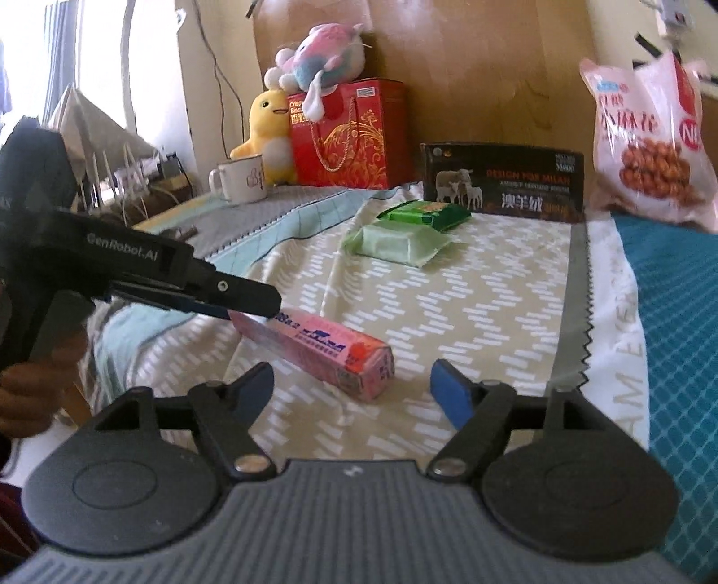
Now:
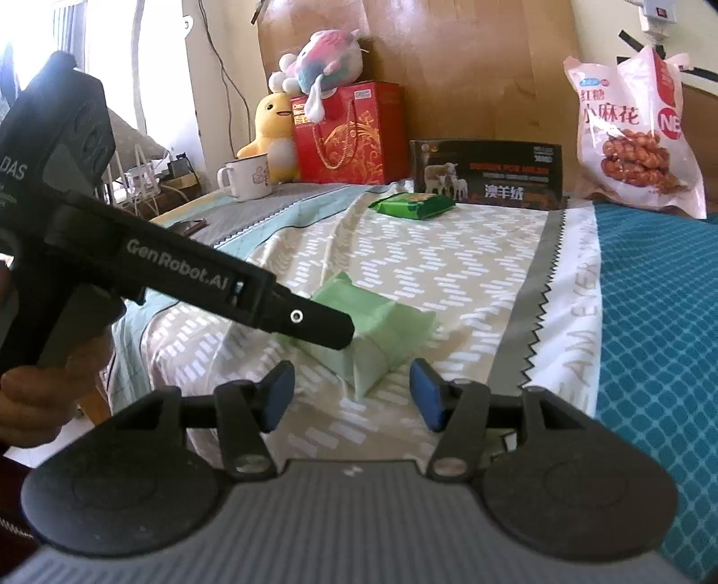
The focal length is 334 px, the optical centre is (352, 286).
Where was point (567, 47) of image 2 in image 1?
[583, 49]
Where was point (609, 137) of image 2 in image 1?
[628, 146]
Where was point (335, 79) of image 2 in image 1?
[336, 76]
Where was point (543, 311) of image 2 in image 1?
[588, 353]
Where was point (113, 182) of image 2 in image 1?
[101, 183]
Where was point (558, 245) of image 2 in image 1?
[588, 267]
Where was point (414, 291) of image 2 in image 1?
[443, 326]
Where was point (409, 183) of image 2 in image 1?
[414, 188]
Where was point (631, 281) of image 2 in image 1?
[667, 312]
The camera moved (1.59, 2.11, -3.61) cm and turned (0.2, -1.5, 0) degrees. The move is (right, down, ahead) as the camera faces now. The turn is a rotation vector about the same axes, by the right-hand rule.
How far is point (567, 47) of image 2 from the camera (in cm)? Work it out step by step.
Match in image 1: (583, 49)
Lens distortion: too large to triangulate
Estimated depth ~ 34.8 cm
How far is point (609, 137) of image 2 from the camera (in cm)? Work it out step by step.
Match in image 1: (628, 146)
Lens distortion: too large to triangulate
Estimated depth ~ 31.9 cm
